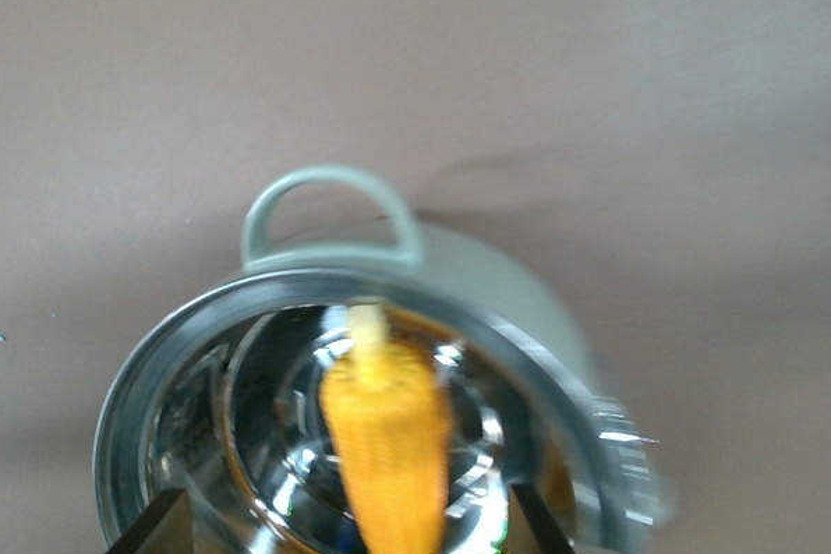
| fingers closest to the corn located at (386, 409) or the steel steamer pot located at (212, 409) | The corn. |
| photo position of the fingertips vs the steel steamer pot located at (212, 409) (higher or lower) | Lower. |
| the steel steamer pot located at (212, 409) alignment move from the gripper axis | 8.8 cm to the left and 2.1 cm down. |
